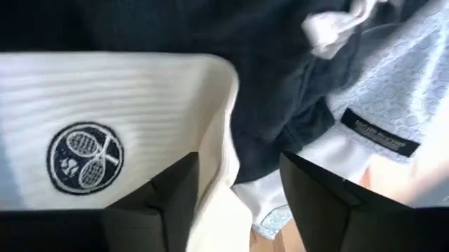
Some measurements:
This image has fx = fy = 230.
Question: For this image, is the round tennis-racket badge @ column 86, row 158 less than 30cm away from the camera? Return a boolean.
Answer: True

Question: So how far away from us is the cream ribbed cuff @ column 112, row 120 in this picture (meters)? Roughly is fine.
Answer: 0.12

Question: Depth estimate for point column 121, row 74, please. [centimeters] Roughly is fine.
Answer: 11

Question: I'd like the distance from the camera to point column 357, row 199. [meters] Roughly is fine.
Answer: 0.06

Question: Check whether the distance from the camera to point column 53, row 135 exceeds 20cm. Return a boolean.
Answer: False

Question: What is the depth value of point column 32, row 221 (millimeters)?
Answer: 34

